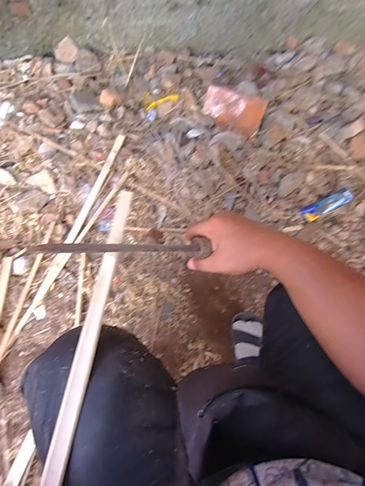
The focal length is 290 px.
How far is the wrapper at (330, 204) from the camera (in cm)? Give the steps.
Opposite edges: (303, 217), (351, 192)
Actual size ≈ 17.1 cm
Size in the image = √((351 - 303)² + (217 - 192)²) = 54 px
Depth = focal length × actual size / size in the image = 290 × 17.1 / 54 = 91.8 cm
